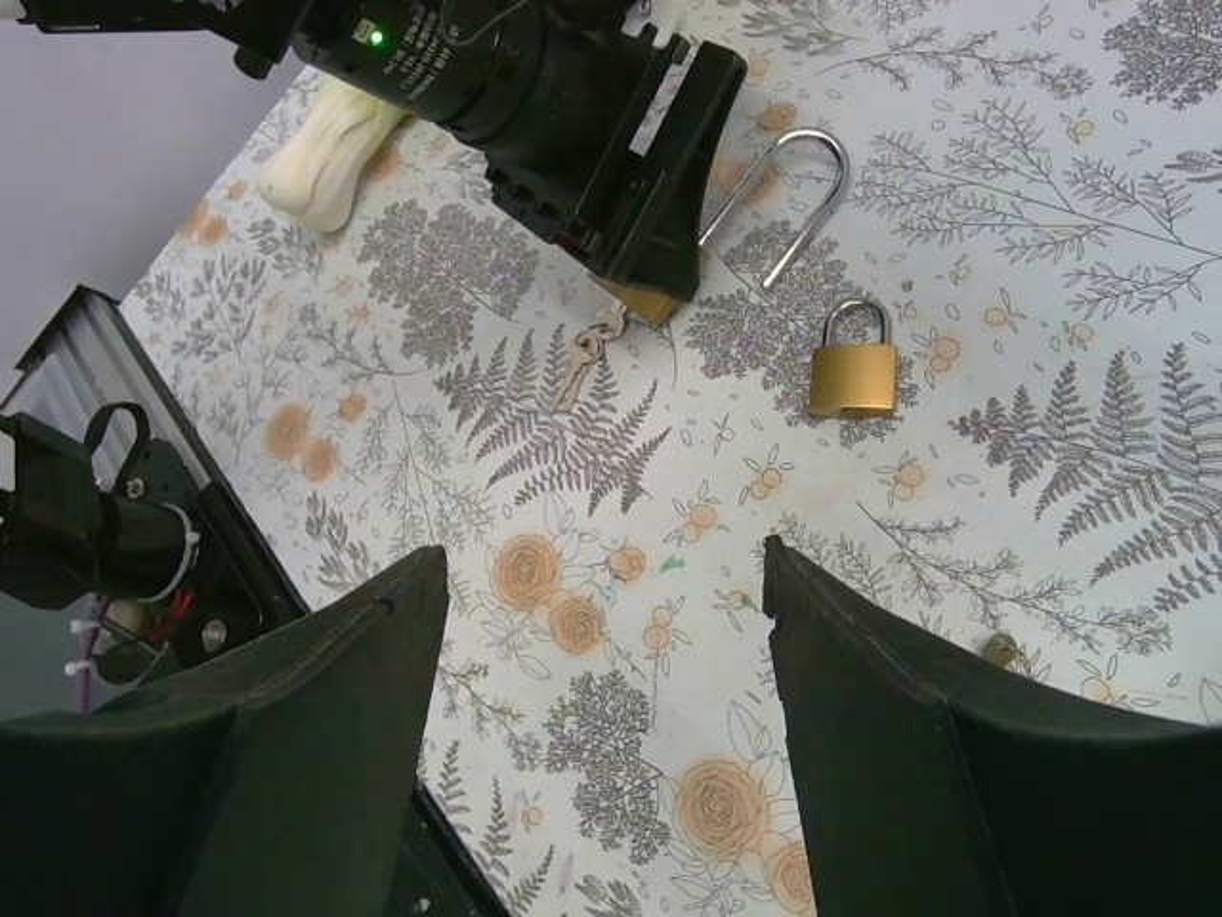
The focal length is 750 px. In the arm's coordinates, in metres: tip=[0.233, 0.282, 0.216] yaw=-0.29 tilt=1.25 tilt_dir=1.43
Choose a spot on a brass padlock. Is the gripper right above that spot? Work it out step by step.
Brass padlock: pixel (850, 373)
Spot straight below the gripper: (806, 655)
Offset right in the picture ≈ 0.034 m
Offset up in the picture ≈ 0.119 m
Picture right, in the arm's axes = (cos(yaw), sin(yaw)) = (cos(-0.29), sin(-0.29)) = (0.958, -0.286)
Picture up, in the arm's axes = (-sin(yaw), cos(yaw)) = (0.286, 0.958)
Move = offset right * picture right + offset up * picture up = 0.034 * (0.958, -0.286) + 0.119 * (0.286, 0.958) = (0.067, 0.104) m
New position = tip + move = (0.233, 0.282) + (0.067, 0.104) = (0.300, 0.386) m
Length of the move = sqrt(0.067^2 + 0.104^2) = 0.124 m
Lined up (within 0.02 m)? 0.124 >= 0.02, so no
